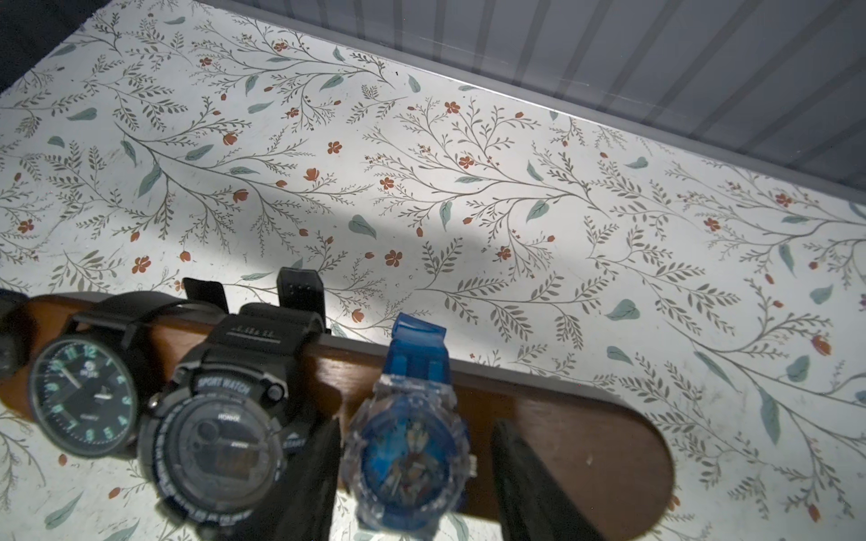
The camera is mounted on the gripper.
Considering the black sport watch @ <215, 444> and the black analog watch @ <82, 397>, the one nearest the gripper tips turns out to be the black sport watch.
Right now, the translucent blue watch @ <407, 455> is 0.7 inches from the gripper tips.
